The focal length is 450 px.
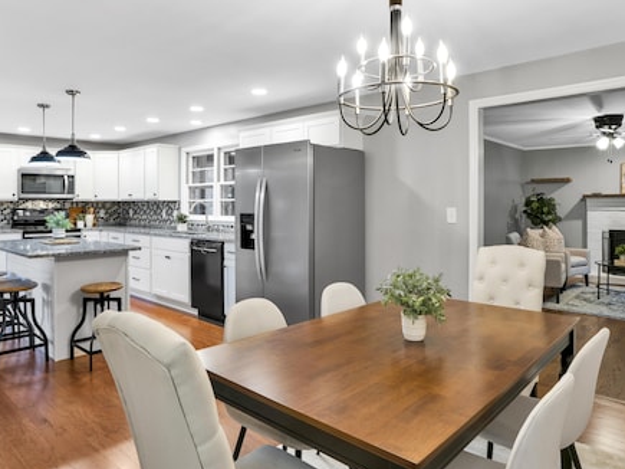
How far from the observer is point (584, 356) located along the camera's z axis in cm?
143

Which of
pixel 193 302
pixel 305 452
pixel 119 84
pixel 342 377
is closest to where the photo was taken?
pixel 342 377

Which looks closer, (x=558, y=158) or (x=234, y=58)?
(x=234, y=58)

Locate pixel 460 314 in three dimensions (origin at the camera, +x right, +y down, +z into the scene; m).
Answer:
(0.75, 0.40, 2.33)

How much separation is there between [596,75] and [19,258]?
5207 mm

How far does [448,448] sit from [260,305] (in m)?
1.22

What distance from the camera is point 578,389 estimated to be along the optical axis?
149 centimetres

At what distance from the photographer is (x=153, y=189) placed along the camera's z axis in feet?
21.2

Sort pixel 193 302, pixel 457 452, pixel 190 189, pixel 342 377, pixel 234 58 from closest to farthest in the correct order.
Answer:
pixel 457 452, pixel 342 377, pixel 234 58, pixel 193 302, pixel 190 189

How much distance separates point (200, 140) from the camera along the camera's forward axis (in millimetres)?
6199

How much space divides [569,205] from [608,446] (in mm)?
6681

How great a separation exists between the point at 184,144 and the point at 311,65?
3.63 meters

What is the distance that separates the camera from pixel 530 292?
8.75 feet

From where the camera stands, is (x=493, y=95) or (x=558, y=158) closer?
(x=493, y=95)

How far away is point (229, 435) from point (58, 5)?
8.23 ft

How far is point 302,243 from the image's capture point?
149 inches

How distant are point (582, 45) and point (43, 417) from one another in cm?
415

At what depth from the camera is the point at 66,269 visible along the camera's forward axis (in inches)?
148

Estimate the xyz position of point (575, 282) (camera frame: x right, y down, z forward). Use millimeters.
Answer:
(4287, 769, 7476)

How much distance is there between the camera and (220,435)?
1.07 metres

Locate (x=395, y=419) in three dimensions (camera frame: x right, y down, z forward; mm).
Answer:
(213, 470, 1195)

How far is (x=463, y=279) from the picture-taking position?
145 inches

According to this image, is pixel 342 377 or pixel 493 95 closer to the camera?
pixel 342 377
